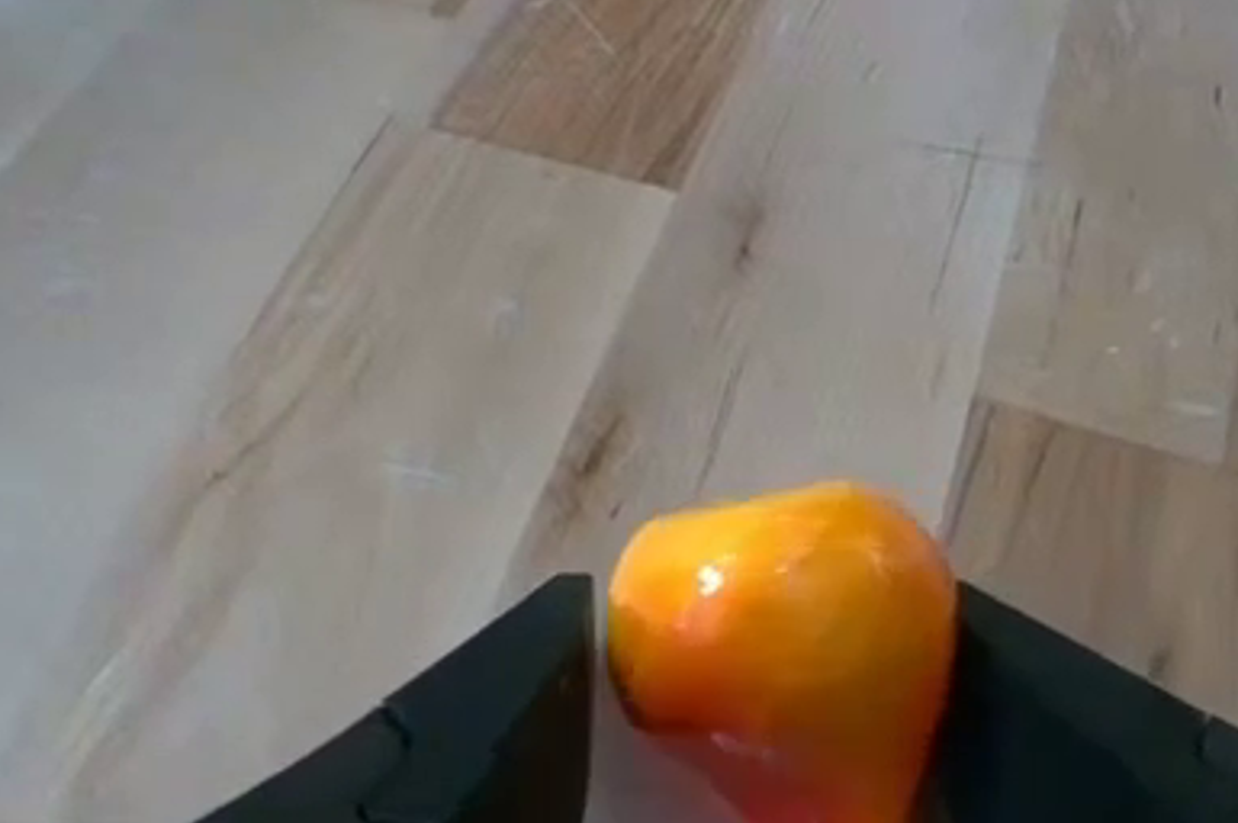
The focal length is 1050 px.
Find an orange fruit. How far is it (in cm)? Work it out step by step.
Position in the image: (776, 589)
Opposite edges: (609, 614), (940, 707)
Size in pixels = sqrt((940 - 609)^2 + (707 - 614)^2) = 344 px
Physical size ≈ 2.9 cm
Distance = focal length * physical size / size in pixels = 1050 * 2.9 / 344 = 8.9 cm
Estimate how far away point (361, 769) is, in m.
0.067
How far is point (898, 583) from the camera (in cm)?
8.5
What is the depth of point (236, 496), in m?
0.119
